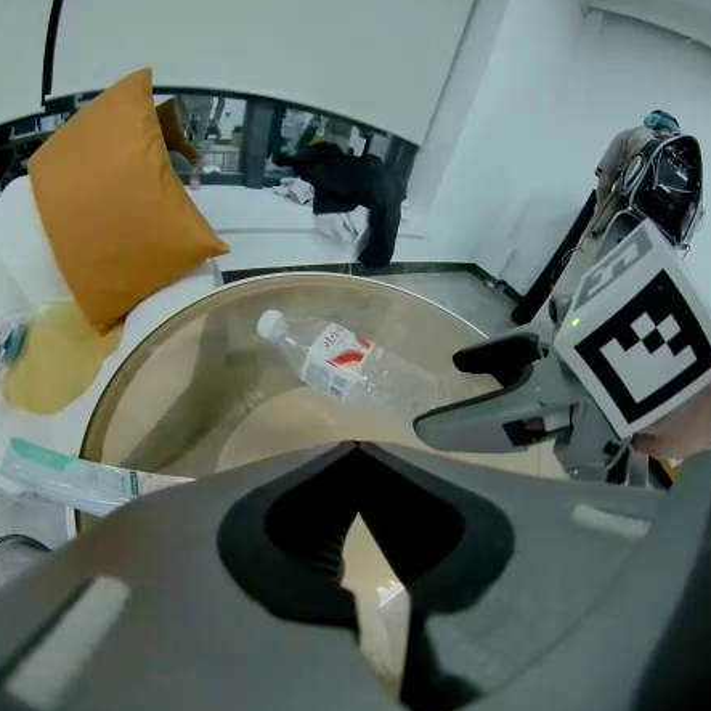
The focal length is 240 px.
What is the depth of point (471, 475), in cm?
6.8
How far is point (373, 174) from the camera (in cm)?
99.7
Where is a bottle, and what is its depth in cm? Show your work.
Pixel: (334, 360)
Opposite edges: (334, 397), (365, 339)
Span in the image = sqrt((365 - 334)^2 + (397 - 339)^2) = 66 px
Actual span ≈ 6.2 cm
Depth = focal length * actual span / span in the image = 240 * 6.2 / 66 = 22.5 cm
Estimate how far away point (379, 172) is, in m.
1.014
